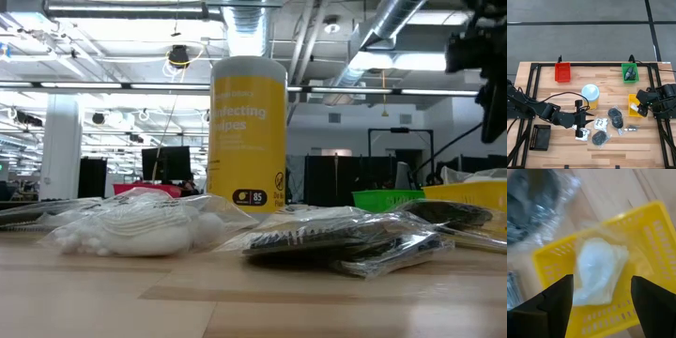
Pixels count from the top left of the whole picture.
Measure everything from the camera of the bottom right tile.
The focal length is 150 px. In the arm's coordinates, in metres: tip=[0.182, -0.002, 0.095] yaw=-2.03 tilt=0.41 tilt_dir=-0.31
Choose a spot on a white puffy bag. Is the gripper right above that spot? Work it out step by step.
White puffy bag: pixel (599, 270)
Spot straight below the gripper: (601, 274)
Offset right in the image ≈ -0.002 m
Offset up in the image ≈ 0.004 m
Image right, in the arm's axes = (cos(yaw), sin(yaw)) = (cos(-2.03), sin(-2.03)) = (-0.443, -0.896)
Image up, in the arm's axes = (-sin(yaw), cos(yaw)) = (0.896, -0.443)
Move = offset right * image right + offset up * image up = -0.002 * (-0.443, -0.896) + 0.004 * (0.896, -0.443) = (0.004, 0.000) m
Goal = tip + move = (0.182, -0.002) + (0.004, 0.000) = (0.186, -0.002) m
Distance to move = sqrt(0.004^2 + 0.000^2) = 0.004 m
Lined up (within 0.02 m)? 0.004 < 0.02, so yes
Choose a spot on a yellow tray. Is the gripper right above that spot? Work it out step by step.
Yellow tray: pixel (657, 239)
Spot straight below the gripper: (601, 274)
Offset right in the image ≈ 0.068 m
Offset up in the image ≈ 0.039 m
Image right, in the arm's axes = (cos(yaw), sin(yaw)) = (cos(-2.03), sin(-2.03)) = (-0.443, -0.896)
Image up, in the arm's axes = (-sin(yaw), cos(yaw)) = (0.896, -0.443)
Move = offset right * image right + offset up * image up = 0.068 * (-0.443, -0.896) + 0.039 * (0.896, -0.443) = (0.005, -0.078) m
Goal = tip + move = (0.182, -0.002) + (0.005, -0.078) = (0.187, -0.080) m
Distance to move = sqrt(0.005^2 + (-0.078)^2) = 0.078 m
Lined up (within 0.02 m)? 0.078 >= 0.02, so no
